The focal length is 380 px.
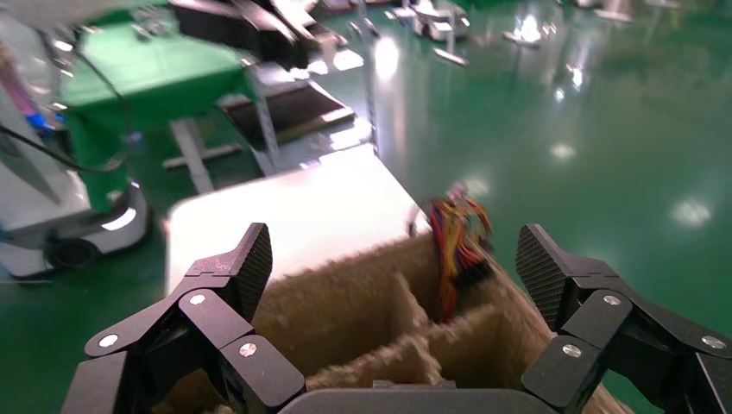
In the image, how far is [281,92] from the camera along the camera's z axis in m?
2.260

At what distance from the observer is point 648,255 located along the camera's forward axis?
1613mm

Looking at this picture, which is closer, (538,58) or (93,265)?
(93,265)

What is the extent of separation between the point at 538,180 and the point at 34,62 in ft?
7.416

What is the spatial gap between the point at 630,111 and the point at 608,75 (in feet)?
2.566

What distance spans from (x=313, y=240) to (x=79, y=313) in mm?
1376

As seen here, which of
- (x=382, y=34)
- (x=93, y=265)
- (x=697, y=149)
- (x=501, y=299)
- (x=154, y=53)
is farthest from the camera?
(x=382, y=34)

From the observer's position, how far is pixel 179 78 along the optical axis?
124.8 cm

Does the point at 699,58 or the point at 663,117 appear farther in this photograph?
the point at 699,58

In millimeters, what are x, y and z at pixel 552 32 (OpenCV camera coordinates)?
(2210, -2148, 4481)

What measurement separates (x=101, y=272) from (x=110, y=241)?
6.36 inches

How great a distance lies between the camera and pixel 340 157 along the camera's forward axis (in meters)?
1.760

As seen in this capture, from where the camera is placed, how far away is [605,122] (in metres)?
2.596

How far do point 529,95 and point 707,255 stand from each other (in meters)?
1.853

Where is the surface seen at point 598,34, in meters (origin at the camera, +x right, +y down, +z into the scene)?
(2.625, -2.014, 4.257)

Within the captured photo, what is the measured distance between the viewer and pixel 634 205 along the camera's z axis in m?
1.885

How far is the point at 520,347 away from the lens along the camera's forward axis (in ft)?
1.330

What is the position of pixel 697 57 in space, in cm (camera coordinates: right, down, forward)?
(305.7, -143.0, 346.6)

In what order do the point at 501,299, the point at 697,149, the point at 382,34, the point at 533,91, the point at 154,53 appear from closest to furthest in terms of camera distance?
the point at 501,299, the point at 154,53, the point at 697,149, the point at 533,91, the point at 382,34

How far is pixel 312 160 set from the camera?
66.62 inches

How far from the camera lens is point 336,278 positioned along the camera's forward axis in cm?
44.8

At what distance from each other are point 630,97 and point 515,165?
143.9 centimetres

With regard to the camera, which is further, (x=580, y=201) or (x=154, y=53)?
(x=580, y=201)
